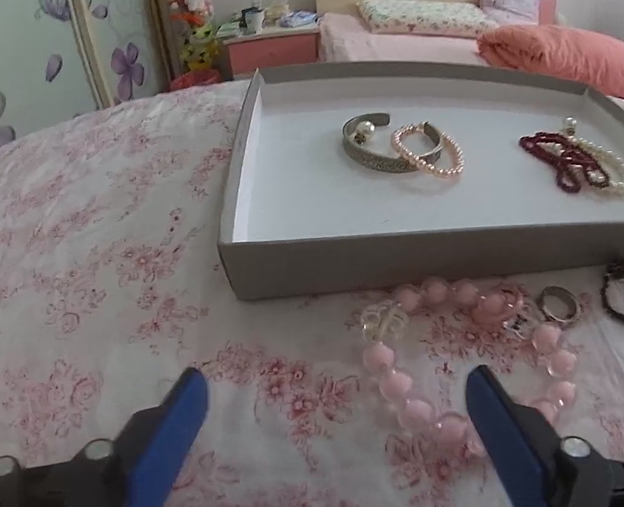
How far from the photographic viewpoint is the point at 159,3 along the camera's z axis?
5.244 feet

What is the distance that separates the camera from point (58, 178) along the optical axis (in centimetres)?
26.4

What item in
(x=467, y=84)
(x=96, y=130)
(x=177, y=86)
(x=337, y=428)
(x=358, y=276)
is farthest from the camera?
(x=177, y=86)

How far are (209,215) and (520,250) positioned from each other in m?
0.159

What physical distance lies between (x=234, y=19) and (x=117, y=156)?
6.234 ft

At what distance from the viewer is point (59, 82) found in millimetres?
946

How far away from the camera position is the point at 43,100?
0.879 metres

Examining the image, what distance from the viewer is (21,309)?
16.8 centimetres

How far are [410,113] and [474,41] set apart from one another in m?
1.594

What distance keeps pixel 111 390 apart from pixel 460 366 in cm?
14.2

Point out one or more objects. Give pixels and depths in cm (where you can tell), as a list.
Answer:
- silver cuff [370,144]: 24.2 cm
- shallow grey tray [463,252]: 14.3 cm
- chunky pink bead bracelet [437,358]
- white pearl strand [612,167]
- pink pearl bracelet [428,154]
- small silver ring [559,303]

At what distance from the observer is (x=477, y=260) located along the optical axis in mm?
147

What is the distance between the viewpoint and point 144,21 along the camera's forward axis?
1545mm

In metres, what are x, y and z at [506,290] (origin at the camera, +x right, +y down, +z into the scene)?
(0.083, 0.015, 0.146)

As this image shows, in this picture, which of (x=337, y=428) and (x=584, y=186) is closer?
(x=337, y=428)

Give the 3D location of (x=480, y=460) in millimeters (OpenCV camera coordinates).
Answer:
(57, 71, 106)

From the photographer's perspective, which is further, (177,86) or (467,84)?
(177,86)

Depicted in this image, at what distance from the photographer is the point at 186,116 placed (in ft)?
1.004
